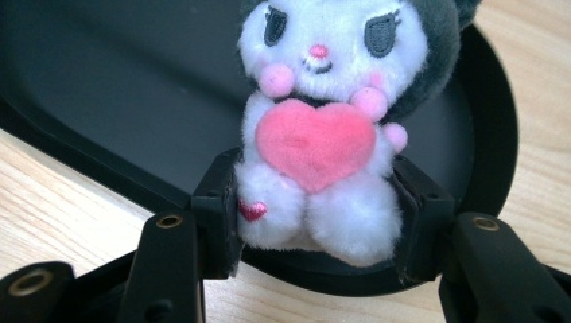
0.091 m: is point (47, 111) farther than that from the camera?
yes
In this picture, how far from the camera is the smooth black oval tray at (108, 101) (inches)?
6.3
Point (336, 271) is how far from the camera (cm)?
15.1
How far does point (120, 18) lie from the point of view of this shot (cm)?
16.6
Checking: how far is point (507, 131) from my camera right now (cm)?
13.7
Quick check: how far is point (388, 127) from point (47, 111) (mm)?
179
